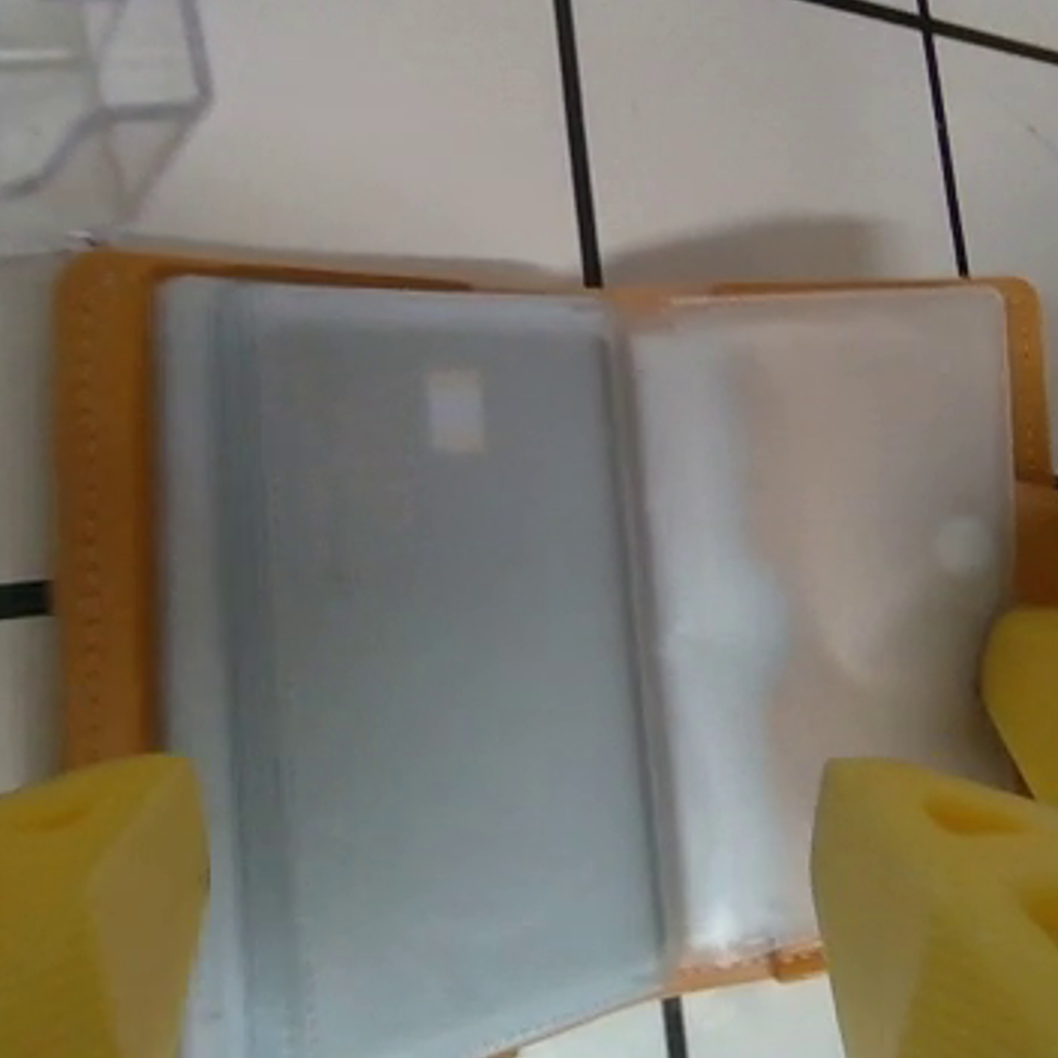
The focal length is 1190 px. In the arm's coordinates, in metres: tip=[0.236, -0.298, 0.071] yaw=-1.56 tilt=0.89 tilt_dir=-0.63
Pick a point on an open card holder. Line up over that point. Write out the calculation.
Open card holder: pixel (560, 611)
Spot straight below the gripper: (243, 758)
Offset right in the picture ≈ 0.044 m
Offset up in the picture ≈ 0.017 m
Picture right, in the arm's axes = (cos(yaw), sin(yaw)) = (cos(-1.56), sin(-1.56)) = (0.011, -1.000)
Picture up, in the arm's axes = (-sin(yaw), cos(yaw)) = (1.000, 0.011)
Move = offset right * picture right + offset up * picture up = 0.044 * (0.011, -1.000) + 0.017 * (1.000, 0.011) = (0.017, -0.044) m
Target = tip + move = (0.236, -0.298) + (0.017, -0.044) = (0.253, -0.342) m
Length of the move = sqrt(0.017^2 + (-0.044)^2) = 0.047 m
Already lined up (within 0.02 m)? 0.047 >= 0.02, so no
